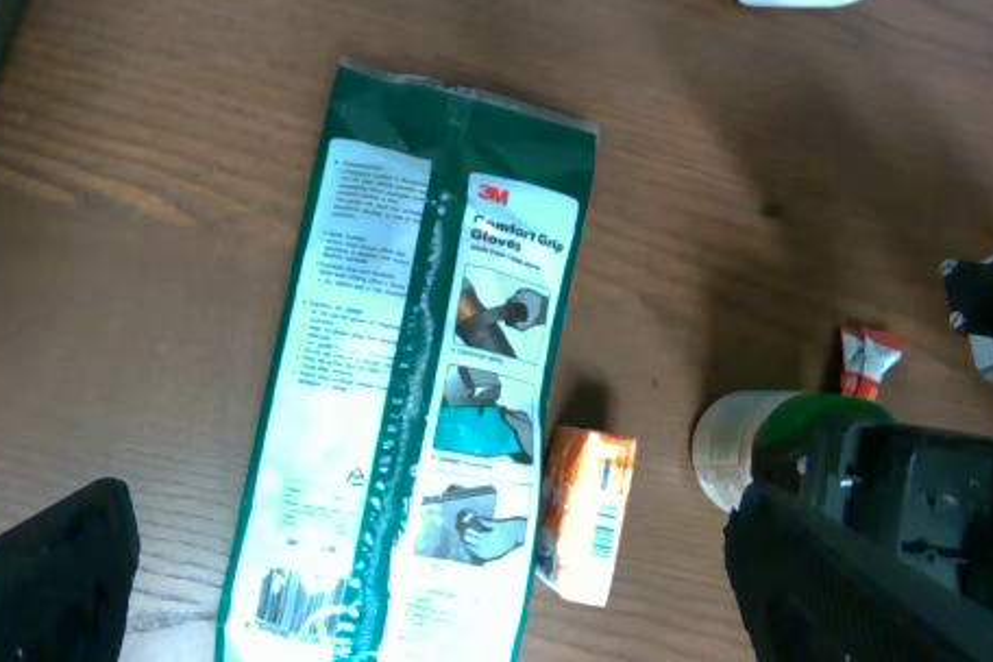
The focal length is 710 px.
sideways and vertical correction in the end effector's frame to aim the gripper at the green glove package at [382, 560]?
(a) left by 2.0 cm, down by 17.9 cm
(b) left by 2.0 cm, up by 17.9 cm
(a) left by 2.0 cm, down by 17.9 cm
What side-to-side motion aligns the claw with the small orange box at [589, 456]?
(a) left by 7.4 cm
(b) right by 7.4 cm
(b) right by 7.4 cm
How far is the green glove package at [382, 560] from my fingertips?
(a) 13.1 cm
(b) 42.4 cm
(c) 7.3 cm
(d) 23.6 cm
(d) 23.6 cm
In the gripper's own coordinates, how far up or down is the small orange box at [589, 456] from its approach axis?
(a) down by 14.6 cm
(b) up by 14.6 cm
(a) down by 14.6 cm
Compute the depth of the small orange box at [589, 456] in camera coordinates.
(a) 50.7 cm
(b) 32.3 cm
(b) 32.3 cm
